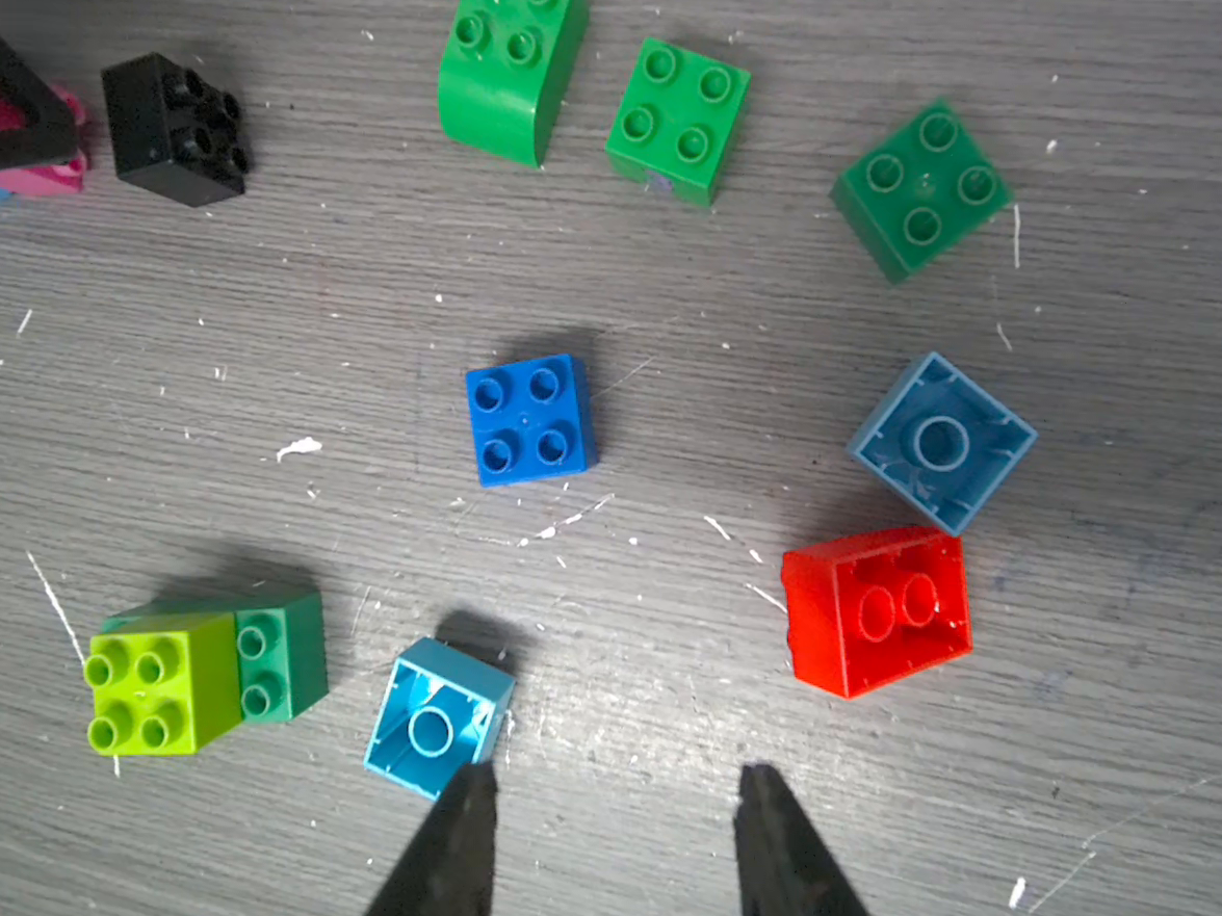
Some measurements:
To fit around the green brick at column 682, row 96, the fingers should spread 31mm.
Seen from the camera, the blue brick at column 447, row 698 lies at a depth of 201mm.
